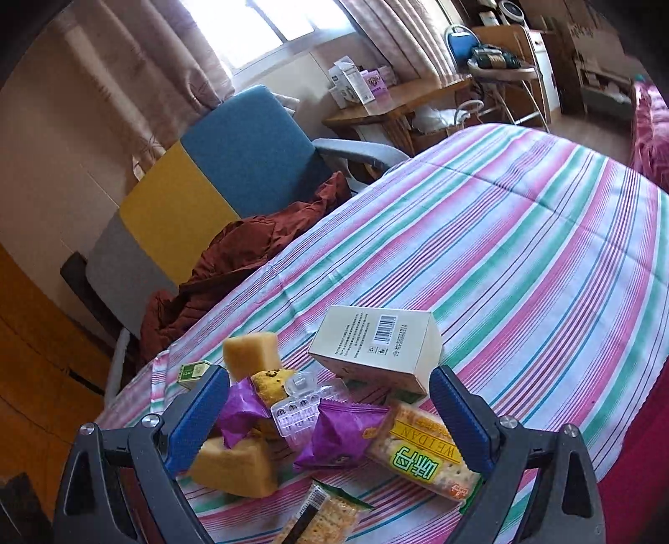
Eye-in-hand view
Distance of the surface at (134, 148) from the lens? Roughly is fine. Reply in plain English. That's 75 cm.
Need the closer of the surface at (462, 159) and the surface at (387, 295) to the camera. Reply in plain English. Closer: the surface at (387, 295)
How distant is the surface at (134, 148) from the surface at (318, 109)? Roughly is fine. Reply in plain English. Estimated: 88 cm.
which one closer to camera, the surface at (318, 109) or the surface at (445, 127)? Reply in plain English. The surface at (445, 127).
The surface at (455, 174) — depth? Roughly is fine. Reply in plain English. Around 34 cm.
